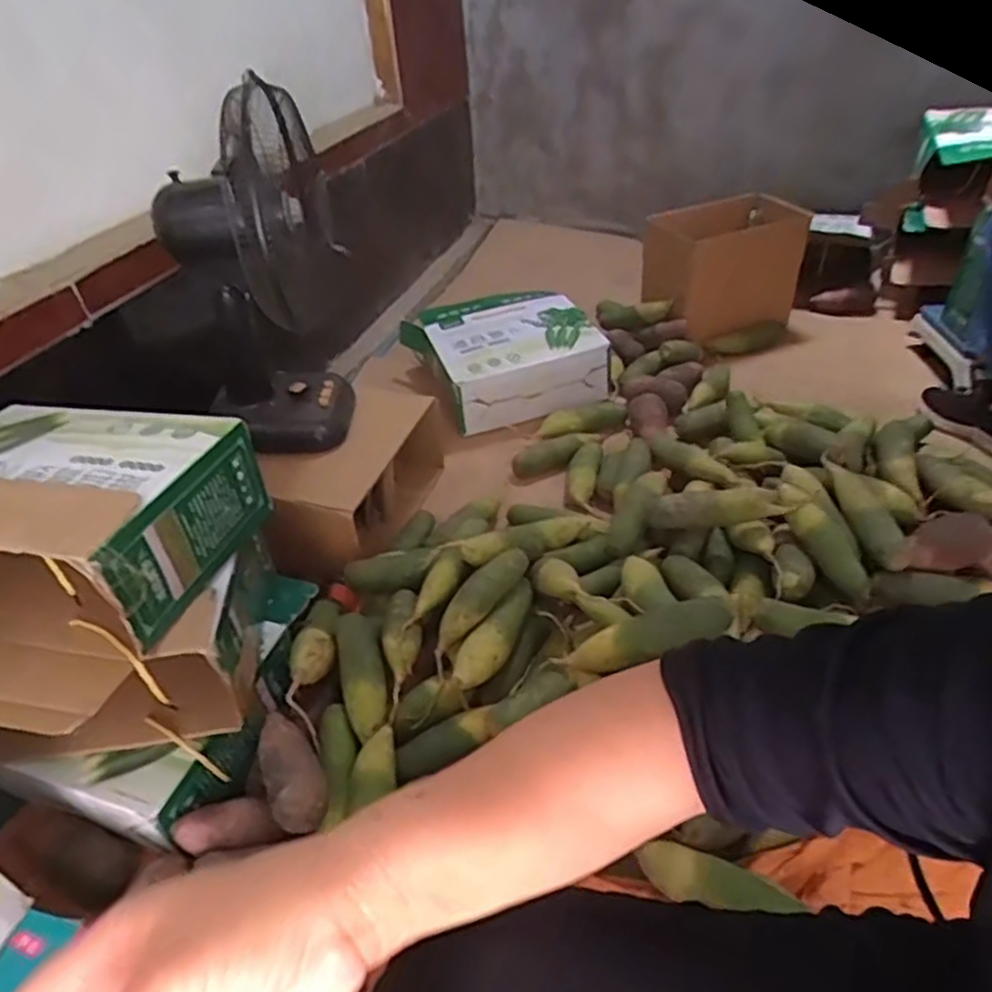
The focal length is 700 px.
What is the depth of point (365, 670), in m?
0.91
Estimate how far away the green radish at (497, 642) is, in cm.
96.7
